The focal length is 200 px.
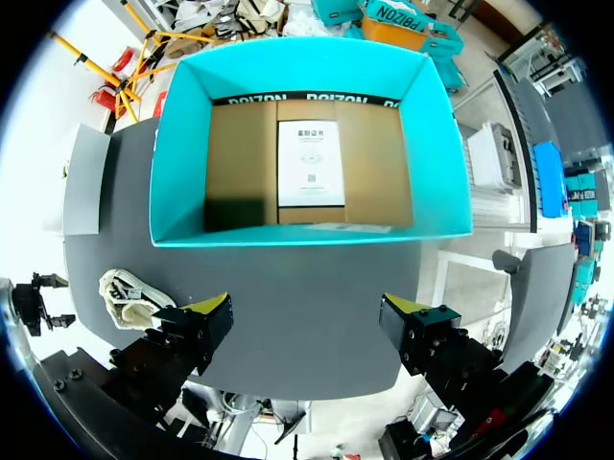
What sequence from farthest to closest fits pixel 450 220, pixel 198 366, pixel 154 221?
pixel 450 220 → pixel 154 221 → pixel 198 366

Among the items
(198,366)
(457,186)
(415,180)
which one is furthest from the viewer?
(415,180)

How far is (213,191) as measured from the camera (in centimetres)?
34.0

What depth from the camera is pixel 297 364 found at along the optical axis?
1.155 ft

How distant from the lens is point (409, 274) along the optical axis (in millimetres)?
352

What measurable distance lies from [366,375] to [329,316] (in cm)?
19.0

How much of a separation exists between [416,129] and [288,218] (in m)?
0.284

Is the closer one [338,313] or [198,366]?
[198,366]

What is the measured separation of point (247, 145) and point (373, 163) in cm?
23.6

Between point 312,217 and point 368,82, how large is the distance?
26.8cm

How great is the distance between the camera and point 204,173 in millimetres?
334

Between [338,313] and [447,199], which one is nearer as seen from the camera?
[447,199]

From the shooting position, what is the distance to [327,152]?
346 mm

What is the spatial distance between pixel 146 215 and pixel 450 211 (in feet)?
1.894

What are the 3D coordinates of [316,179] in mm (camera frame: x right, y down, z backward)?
(14, -84, -347)

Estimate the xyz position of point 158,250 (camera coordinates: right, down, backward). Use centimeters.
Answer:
(-31.9, 4.9, -34.7)

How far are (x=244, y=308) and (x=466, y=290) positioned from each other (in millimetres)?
1142

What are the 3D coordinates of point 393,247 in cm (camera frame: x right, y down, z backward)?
(15.9, 3.7, -35.1)

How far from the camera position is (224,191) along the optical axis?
341 mm

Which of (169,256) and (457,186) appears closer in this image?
(457,186)

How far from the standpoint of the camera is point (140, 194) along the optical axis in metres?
0.345

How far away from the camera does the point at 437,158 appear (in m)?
0.255

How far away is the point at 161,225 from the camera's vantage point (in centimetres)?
21.0
